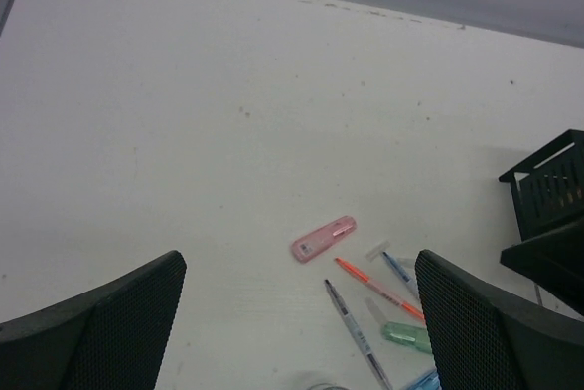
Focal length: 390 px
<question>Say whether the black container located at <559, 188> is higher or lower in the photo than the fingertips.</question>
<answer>higher</answer>
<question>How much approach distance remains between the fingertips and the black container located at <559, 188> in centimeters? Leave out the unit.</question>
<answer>24.3</answer>
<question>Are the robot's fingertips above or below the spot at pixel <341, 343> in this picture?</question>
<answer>above</answer>
